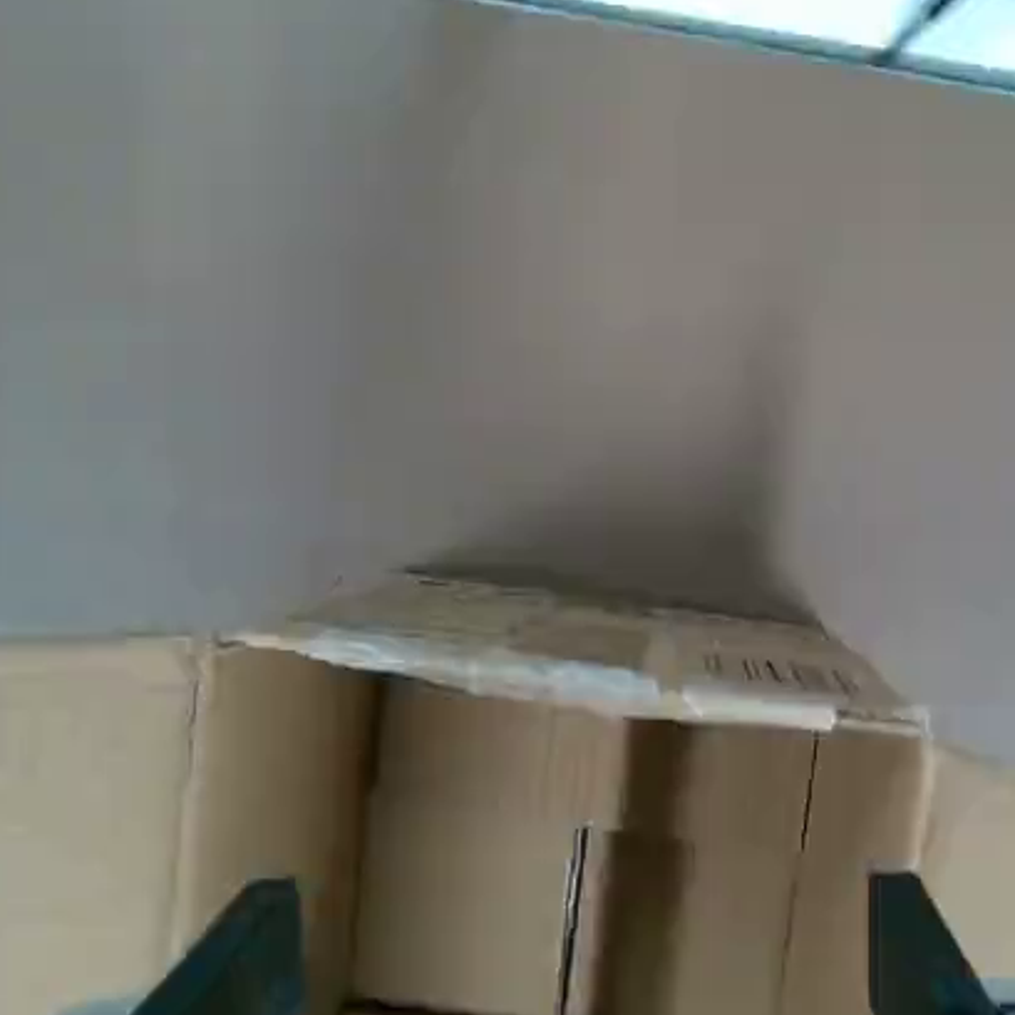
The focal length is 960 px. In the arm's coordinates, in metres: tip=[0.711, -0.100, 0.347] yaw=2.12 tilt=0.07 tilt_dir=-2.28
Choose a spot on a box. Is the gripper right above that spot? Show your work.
Box: pixel (572, 867)
Going straight down, the gripper lands at: (631, 698)
Error right in the image ≈ -0.041 m
Error up in the image ≈ -0.128 m
Image right, in the arm's axes = (cos(yaw), sin(yaw)) = (cos(2.12), sin(2.12)) = (-0.522, 0.853)
Image up, in the arm's axes = (-sin(yaw), cos(yaw)) = (-0.853, -0.522)
Move = error right · image right + error up · image up = -0.041 · (-0.522, 0.853) + (-0.128) · (-0.853, -0.522) = (0.131, 0.032) m
New position = tip + move = (0.711, -0.100) + (0.131, 0.032) = (0.842, -0.068) m
Length of the move = √(0.131² + 0.032²) = 0.135 m
Lined up (within 0.02 m)? 0.135 ≥ 0.02, so no
